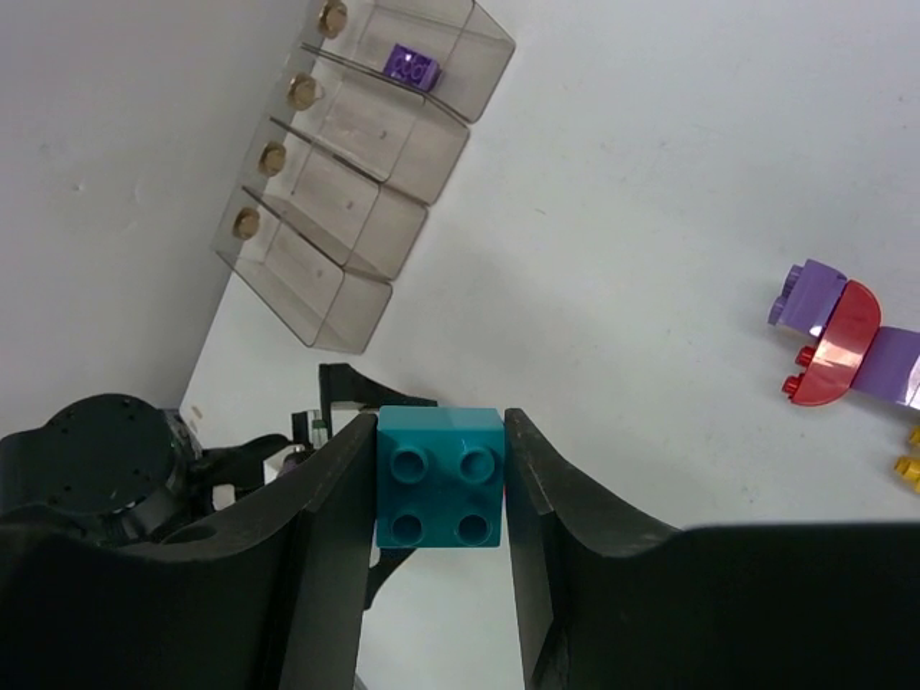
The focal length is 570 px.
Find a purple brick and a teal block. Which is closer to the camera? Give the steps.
Purple brick: at (410, 68), depth ≈ 51.9 cm
Teal block: at (439, 453), depth ≈ 12.9 cm
Depths: 12.9 < 51.9
Closer to the camera: teal block
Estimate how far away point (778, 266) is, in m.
0.33
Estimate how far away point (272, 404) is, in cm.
62.7
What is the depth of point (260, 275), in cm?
64.8
